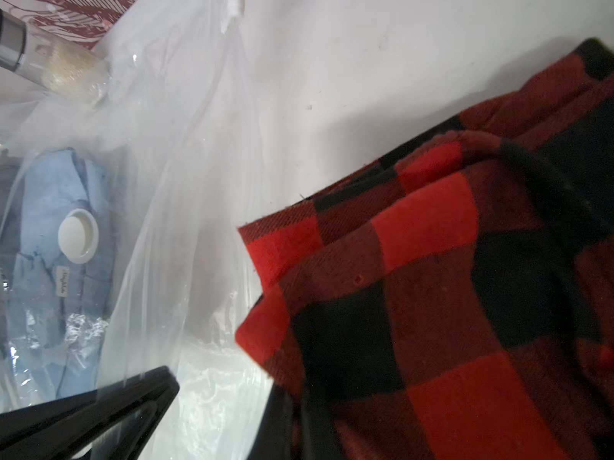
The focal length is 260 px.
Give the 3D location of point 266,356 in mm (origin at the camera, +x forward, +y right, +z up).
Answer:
(82, -13, -38)

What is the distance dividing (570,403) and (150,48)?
15.58 inches

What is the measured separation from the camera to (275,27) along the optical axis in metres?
0.19

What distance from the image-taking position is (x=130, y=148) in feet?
0.89

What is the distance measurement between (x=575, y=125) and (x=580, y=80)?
23 mm

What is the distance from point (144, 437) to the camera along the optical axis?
0.12 meters

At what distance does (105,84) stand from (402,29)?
1.141ft

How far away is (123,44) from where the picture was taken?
11.85 inches

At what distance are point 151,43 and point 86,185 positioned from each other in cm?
17.2

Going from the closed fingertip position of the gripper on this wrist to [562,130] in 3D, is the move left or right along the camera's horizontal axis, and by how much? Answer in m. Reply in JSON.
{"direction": "right", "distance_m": 0.094}

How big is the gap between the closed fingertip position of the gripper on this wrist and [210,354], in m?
0.14

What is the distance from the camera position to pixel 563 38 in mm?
121

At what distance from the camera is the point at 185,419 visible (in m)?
0.21

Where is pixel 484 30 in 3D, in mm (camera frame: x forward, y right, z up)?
(135, 89, 94)

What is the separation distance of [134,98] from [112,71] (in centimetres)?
7.3

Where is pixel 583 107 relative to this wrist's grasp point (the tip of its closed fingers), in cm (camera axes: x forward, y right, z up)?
(0.1, 10.1, 9.0)

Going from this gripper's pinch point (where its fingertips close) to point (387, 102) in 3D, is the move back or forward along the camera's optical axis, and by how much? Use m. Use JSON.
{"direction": "forward", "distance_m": 0.058}

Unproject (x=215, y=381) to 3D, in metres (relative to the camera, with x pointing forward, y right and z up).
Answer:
(0.197, -0.072, -0.110)

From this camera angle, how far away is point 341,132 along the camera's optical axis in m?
0.16

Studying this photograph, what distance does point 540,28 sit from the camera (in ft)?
0.41

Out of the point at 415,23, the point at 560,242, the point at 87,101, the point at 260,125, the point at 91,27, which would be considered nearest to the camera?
the point at 560,242

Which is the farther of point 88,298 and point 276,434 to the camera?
point 88,298

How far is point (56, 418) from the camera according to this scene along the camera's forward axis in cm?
9.9

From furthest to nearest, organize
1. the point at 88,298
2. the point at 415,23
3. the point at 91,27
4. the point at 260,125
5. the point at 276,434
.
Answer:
the point at 91,27
the point at 88,298
the point at 260,125
the point at 415,23
the point at 276,434

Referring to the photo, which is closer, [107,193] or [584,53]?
[584,53]

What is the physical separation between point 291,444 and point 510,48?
0.584ft

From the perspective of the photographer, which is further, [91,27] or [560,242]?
[91,27]
